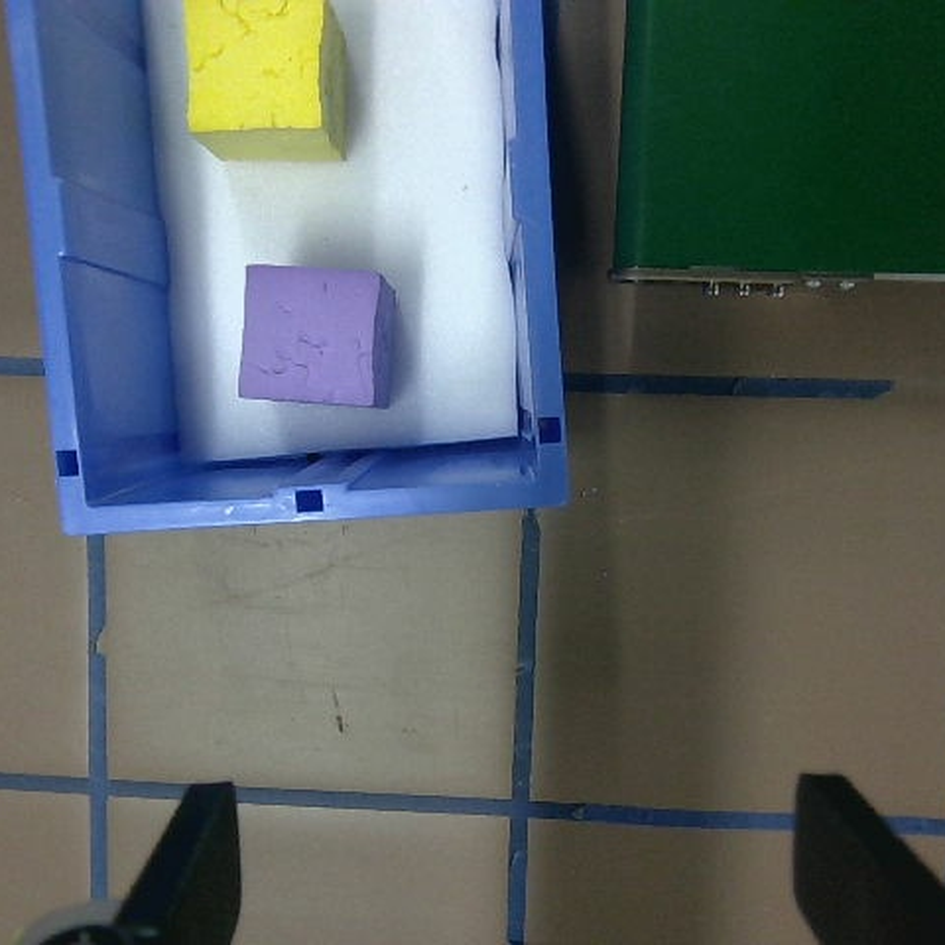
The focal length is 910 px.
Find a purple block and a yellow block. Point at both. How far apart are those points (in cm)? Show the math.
Purple block: pixel (317, 333), depth ≈ 39.2 cm
Yellow block: pixel (266, 77), depth ≈ 38.2 cm
Difference in the image plane ≈ 10.8 cm
Depth difference = 39.2 − 38.2 = 1.0 cm
Straight-line distance = √(difference in the image plane² + depth difference²) = √(10.8² + 1.0²) = 10.8 cm
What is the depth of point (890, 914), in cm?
11.1
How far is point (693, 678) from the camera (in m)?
0.493
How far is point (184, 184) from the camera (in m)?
0.444
